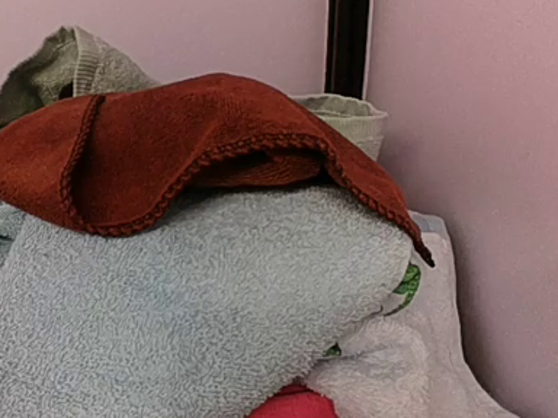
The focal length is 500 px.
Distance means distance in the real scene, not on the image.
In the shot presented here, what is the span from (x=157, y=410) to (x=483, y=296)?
252 mm

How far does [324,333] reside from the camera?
17.2 cm

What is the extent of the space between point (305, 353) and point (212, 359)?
33 mm

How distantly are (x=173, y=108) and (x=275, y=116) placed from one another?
1.76 inches

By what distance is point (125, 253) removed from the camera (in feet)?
0.566

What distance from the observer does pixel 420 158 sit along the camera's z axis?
0.401 meters

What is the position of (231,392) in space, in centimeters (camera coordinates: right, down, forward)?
(-1.5, 6.1, 15.7)

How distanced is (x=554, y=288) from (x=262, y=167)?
18.6cm

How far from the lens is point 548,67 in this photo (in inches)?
9.61

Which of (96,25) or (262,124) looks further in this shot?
(96,25)

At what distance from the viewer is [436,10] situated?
34.9 centimetres

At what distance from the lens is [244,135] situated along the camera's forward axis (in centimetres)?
16.9

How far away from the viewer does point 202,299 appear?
167mm

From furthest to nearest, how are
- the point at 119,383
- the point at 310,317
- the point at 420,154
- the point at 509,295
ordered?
the point at 420,154
the point at 509,295
the point at 310,317
the point at 119,383

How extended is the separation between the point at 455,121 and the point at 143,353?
11.06 inches

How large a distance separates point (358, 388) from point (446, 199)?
225mm

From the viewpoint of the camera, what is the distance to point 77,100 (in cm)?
22.1

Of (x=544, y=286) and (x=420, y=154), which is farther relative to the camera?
(x=420, y=154)

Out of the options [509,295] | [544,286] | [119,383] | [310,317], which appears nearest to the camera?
[119,383]

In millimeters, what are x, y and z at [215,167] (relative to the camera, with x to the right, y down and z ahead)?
(-24, -16, 187)

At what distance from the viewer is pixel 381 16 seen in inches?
17.12

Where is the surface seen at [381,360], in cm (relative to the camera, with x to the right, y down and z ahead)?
(4.0, 5.8, 18.3)
